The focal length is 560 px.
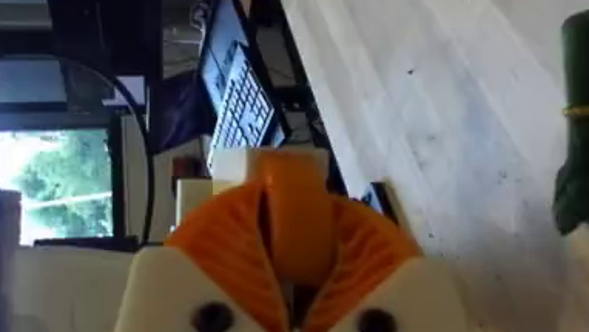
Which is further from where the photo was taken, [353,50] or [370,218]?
[353,50]

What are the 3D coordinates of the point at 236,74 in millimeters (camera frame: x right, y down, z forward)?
(-101, -159, 989)

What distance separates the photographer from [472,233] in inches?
14.69

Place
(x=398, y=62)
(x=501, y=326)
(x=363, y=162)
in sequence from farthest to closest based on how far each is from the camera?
1. (x=363, y=162)
2. (x=398, y=62)
3. (x=501, y=326)

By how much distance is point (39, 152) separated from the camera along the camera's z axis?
309.6 centimetres

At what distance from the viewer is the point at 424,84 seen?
425mm

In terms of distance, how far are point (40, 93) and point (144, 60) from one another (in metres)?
1.310

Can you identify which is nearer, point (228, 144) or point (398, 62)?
point (398, 62)

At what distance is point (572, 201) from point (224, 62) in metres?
0.870

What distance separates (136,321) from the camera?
0.144 metres

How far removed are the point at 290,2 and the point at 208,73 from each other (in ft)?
1.561

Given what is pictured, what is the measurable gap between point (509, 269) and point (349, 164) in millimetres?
256

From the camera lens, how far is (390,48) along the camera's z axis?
0.476m

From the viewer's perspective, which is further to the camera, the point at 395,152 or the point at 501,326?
the point at 395,152

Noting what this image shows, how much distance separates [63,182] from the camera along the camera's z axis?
120.12 inches

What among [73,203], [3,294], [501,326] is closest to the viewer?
[3,294]

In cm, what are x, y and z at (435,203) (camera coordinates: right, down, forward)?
(10.3, 2.7, 41.5)

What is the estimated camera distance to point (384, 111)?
0.493 m

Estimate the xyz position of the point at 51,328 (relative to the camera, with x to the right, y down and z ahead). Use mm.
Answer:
(-131, 87, 299)

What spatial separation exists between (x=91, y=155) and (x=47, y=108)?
1.148ft

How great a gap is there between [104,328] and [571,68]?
0.263 metres

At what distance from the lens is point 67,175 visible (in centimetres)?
307.3

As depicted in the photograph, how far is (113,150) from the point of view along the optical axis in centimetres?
309.6
